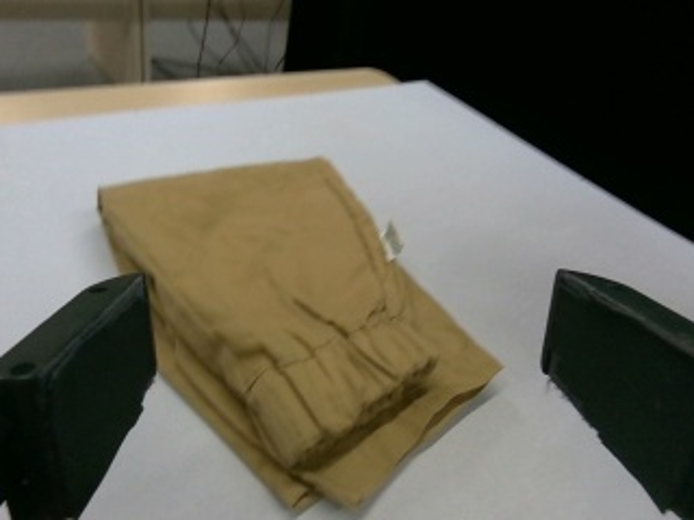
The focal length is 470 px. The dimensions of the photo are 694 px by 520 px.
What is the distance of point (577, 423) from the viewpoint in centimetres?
28.6

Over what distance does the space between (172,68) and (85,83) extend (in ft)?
1.216

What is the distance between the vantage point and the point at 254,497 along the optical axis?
206mm

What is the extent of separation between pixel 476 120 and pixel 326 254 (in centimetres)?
40.3

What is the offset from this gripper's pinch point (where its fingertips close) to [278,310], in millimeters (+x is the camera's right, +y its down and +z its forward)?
(-40, 21, 147)

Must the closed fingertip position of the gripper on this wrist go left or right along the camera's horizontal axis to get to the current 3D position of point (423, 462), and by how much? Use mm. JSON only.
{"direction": "right", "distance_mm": 37}

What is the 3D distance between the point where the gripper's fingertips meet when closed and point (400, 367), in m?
0.132

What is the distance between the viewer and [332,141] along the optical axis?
47.6 centimetres

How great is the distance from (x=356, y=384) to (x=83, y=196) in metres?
0.241

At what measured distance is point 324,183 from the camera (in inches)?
14.34

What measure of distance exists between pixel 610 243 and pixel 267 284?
0.349m

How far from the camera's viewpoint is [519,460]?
0.842 feet

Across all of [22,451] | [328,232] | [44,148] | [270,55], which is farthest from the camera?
[270,55]

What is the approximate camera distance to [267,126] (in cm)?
46.8

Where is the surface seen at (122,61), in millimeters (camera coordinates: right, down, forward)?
(-882, -781, 1780)

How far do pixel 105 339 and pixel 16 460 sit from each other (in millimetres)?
19

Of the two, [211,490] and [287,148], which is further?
[287,148]

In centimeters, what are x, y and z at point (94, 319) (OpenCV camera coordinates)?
(-3.9, 0.9, 7.0)

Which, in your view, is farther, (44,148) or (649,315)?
(44,148)

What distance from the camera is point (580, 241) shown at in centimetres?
44.9

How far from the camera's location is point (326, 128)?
495 millimetres

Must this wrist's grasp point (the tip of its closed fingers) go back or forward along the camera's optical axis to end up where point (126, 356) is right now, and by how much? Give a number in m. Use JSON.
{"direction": "back", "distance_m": 0.037}

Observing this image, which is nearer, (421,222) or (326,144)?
(421,222)

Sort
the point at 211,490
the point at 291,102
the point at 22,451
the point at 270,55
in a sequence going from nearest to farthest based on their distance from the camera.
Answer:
the point at 22,451 → the point at 211,490 → the point at 291,102 → the point at 270,55

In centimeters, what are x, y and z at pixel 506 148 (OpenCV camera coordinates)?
(18.9, -13.4, 57.6)

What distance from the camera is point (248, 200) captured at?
1.102 ft
